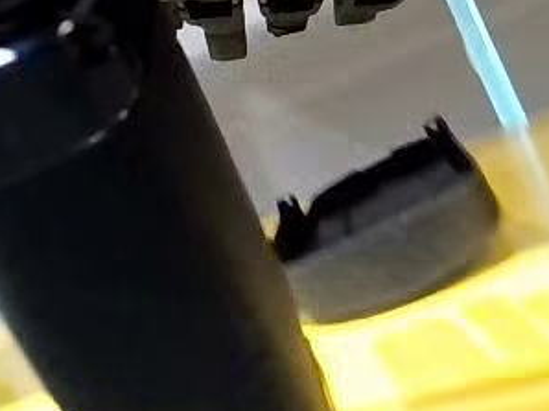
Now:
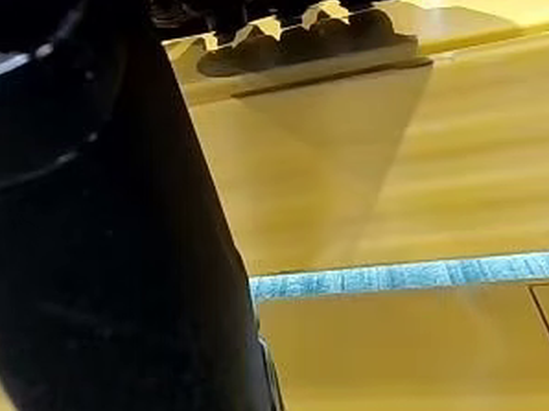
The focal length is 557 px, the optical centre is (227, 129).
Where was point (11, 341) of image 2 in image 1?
on the gripper
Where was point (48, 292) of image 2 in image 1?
on the gripper
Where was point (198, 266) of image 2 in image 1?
on the gripper
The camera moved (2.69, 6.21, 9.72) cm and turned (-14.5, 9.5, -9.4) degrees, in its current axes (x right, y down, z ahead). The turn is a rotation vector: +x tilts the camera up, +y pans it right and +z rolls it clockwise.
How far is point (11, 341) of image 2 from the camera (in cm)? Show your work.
In image 1: it moves with the camera, so can't triangulate
Estimated depth ≈ 6.8 cm
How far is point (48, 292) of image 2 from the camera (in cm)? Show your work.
In image 1: it moves with the camera, so can't triangulate
Estimated depth ≈ 6.4 cm
